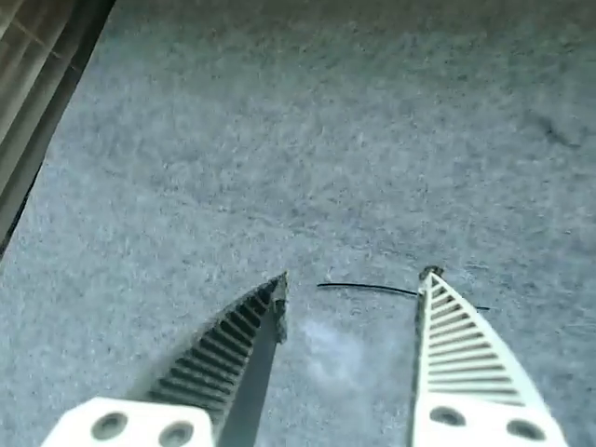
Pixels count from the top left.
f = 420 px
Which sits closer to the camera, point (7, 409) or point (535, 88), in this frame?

Point (535, 88)

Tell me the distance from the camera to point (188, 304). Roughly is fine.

~323 mm

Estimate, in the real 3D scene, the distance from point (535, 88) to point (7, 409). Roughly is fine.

~477 mm

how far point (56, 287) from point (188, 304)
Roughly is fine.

~132 mm

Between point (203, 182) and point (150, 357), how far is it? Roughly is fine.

~141 mm

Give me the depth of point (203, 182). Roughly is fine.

~345 mm

